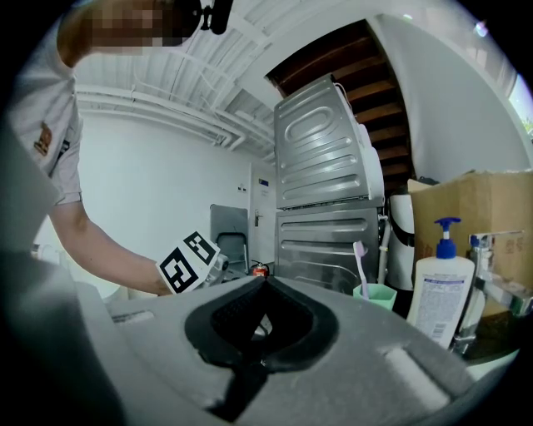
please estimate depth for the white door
271.9 cm
